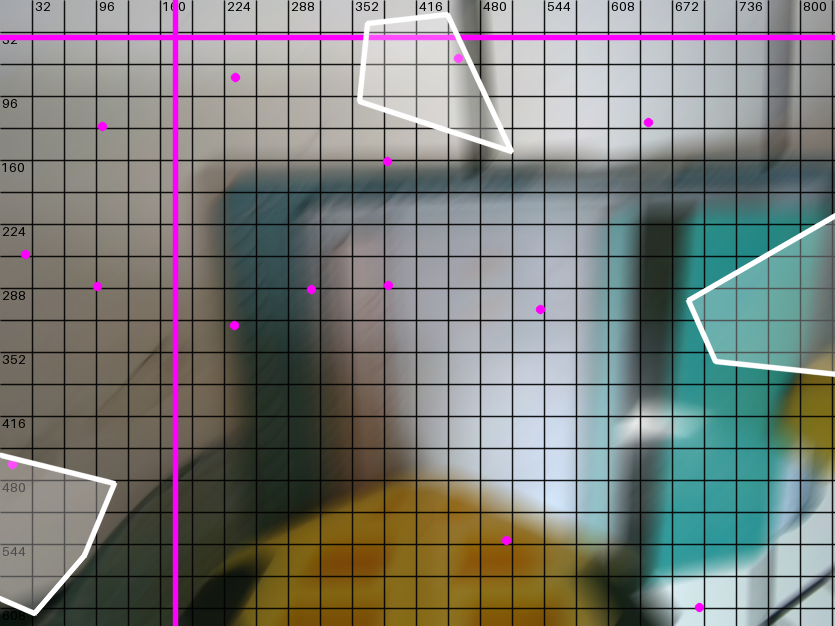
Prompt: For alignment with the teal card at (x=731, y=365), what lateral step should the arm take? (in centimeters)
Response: Right: 6.9 centimeters

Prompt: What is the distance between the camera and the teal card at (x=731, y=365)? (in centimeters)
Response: Approximately 11.4 centimeters

